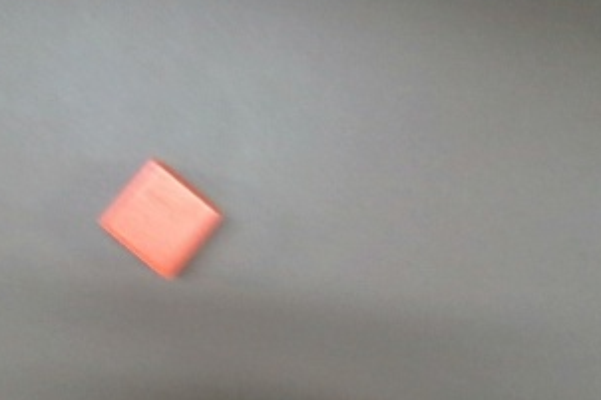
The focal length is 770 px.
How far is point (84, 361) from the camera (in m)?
0.488
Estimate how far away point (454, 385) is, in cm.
49.6
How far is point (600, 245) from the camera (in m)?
0.500
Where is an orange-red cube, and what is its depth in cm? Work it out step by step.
Location: (162, 217)
Opposite edges: (133, 253), (189, 186)
Span in pixels = sqrt((189 - 133)^2 + (253 - 186)^2) = 87 px
Physical span ≈ 5.0 cm
Depth = focal length * physical span / span in pixels = 770 * 5.0 / 87 = 44.3 cm
